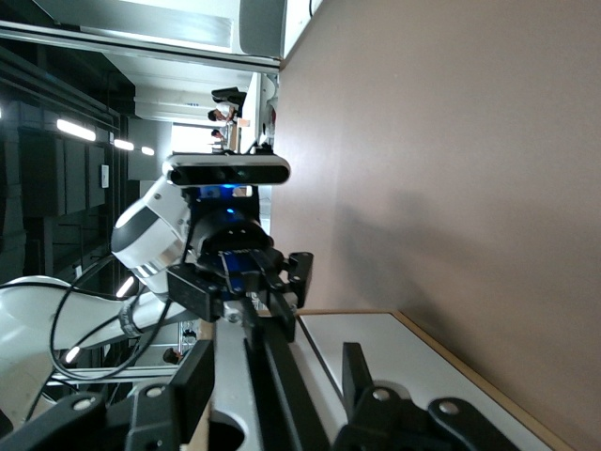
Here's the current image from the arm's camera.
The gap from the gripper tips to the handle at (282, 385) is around 23 mm.
